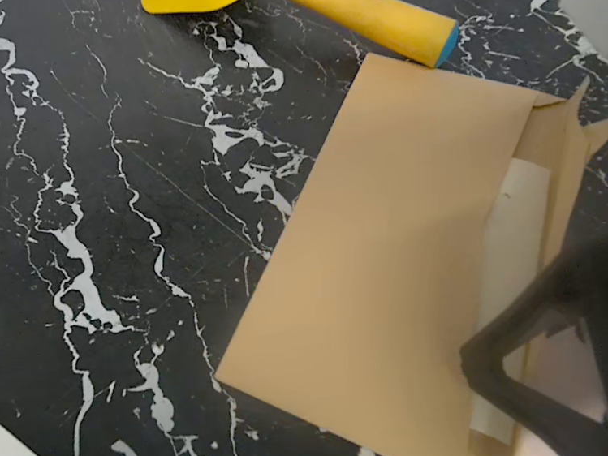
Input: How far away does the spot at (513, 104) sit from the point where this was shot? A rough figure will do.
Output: It's 32 cm away.
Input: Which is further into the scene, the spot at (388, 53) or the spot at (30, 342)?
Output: That would be the spot at (388, 53).
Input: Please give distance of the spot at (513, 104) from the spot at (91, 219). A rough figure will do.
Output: That's roughly 23 cm.
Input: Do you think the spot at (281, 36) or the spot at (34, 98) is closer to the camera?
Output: Should be the spot at (34, 98).
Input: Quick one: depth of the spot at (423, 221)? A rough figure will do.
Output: The spot at (423, 221) sits about 27 cm away.
